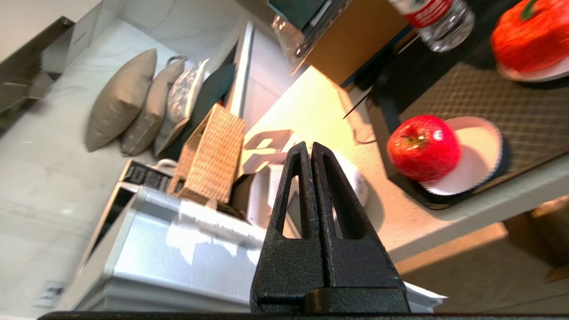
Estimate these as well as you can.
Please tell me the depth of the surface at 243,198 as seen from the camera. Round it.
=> It's 82 centimetres away.
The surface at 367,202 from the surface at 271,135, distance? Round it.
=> That's roughly 43 centimetres.
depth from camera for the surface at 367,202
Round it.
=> It's 46 centimetres away.
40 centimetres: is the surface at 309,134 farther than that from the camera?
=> Yes
